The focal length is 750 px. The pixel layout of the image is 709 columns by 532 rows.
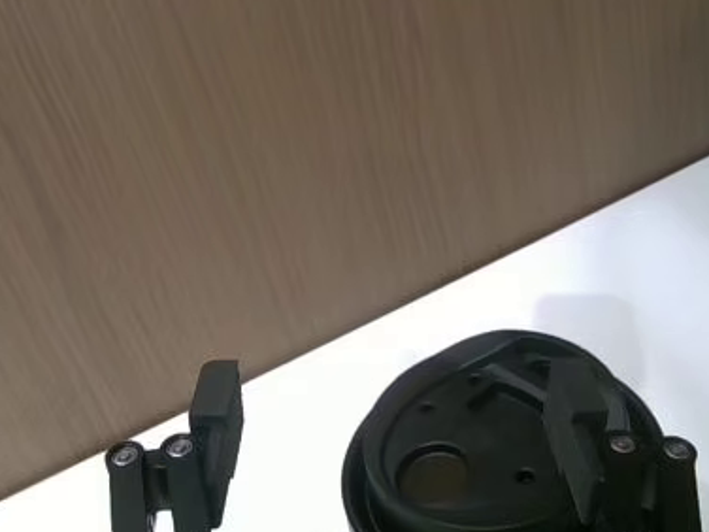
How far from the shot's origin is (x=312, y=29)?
0.373 metres

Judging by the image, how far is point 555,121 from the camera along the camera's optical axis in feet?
1.505

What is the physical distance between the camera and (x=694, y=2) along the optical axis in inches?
18.45

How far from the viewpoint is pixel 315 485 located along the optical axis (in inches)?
13.96

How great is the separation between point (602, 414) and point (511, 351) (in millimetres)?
66

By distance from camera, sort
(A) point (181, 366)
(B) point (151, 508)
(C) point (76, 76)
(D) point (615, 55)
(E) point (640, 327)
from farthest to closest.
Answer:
(D) point (615, 55) → (A) point (181, 366) → (E) point (640, 327) → (C) point (76, 76) → (B) point (151, 508)

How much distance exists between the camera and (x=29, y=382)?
0.383m

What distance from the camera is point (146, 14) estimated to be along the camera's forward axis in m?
0.338

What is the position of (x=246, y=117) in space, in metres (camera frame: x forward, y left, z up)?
(0.377, 0.055, 0.076)

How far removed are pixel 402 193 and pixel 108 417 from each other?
206 mm

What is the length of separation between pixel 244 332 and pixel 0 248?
0.136 metres

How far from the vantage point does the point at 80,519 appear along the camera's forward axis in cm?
37.9

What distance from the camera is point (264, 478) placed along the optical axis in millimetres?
368

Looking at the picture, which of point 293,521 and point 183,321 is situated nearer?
point 293,521

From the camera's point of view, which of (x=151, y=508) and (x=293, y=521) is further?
(x=293, y=521)

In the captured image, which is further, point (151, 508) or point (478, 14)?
point (478, 14)

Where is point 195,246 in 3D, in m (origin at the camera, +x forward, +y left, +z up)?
(0.392, 0.084, 0.011)

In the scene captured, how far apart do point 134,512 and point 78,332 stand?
9.93 inches

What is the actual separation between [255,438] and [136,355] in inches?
3.06

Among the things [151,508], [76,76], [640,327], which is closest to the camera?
[151,508]

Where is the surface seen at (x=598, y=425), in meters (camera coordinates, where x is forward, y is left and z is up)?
(0.163, -0.054, -0.035)

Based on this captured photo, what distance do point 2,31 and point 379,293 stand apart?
24.6 cm

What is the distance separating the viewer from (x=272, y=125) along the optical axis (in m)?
0.384
